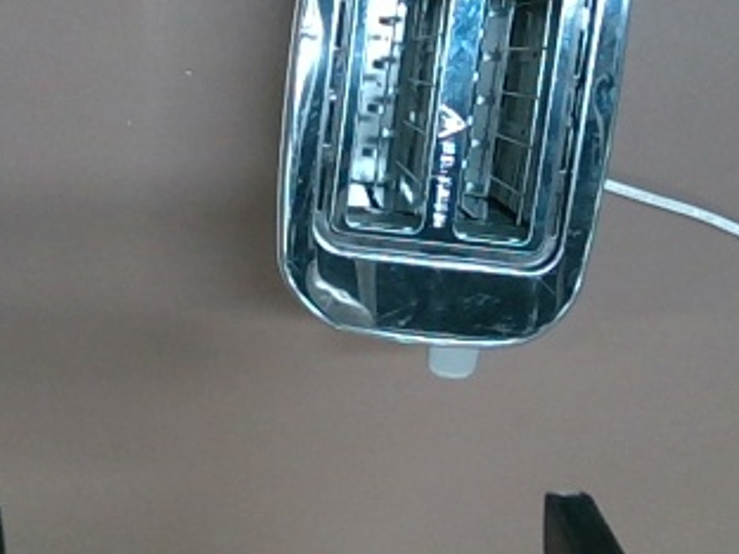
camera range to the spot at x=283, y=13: 58.2 centimetres.
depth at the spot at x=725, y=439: 66.8 centimetres.
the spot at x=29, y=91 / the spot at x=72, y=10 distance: 6.0 centimetres.
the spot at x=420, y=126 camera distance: 46.4 centimetres.
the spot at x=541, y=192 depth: 44.1 centimetres.
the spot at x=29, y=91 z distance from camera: 58.4 centimetres.
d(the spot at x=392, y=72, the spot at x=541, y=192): 12.8 centimetres.
